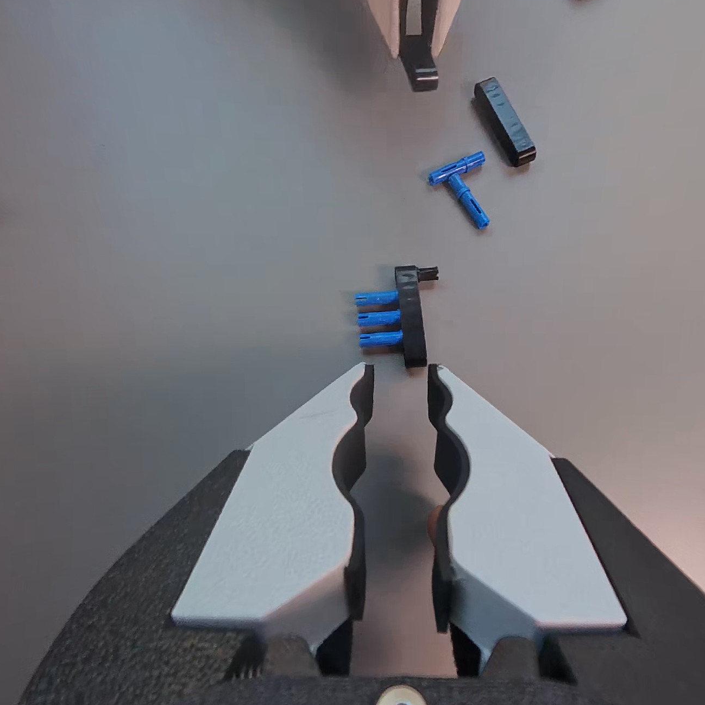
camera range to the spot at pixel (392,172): 0.19 m
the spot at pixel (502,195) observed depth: 0.18 m
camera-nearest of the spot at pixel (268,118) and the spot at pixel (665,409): the spot at pixel (665,409)
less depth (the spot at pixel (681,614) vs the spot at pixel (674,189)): the spot at pixel (681,614)
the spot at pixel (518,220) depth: 0.18 m
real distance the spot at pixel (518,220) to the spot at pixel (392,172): 0.05 m
